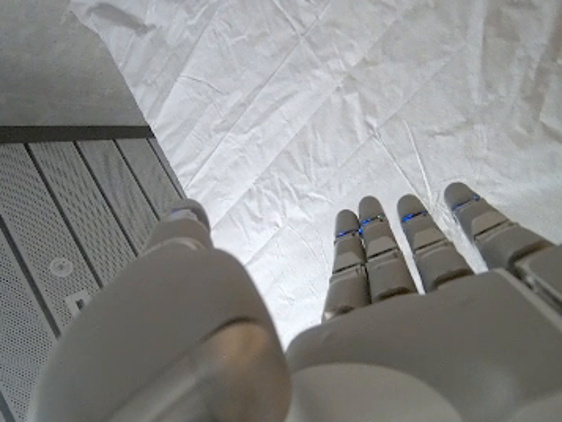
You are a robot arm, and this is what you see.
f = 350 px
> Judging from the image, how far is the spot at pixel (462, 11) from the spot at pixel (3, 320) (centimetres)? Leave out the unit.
146.9
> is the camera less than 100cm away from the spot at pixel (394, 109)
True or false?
True.
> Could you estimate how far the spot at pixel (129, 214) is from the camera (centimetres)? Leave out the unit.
169.2
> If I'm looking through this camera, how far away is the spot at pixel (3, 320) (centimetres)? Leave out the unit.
117.7
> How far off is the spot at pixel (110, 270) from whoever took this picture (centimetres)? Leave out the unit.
149.7
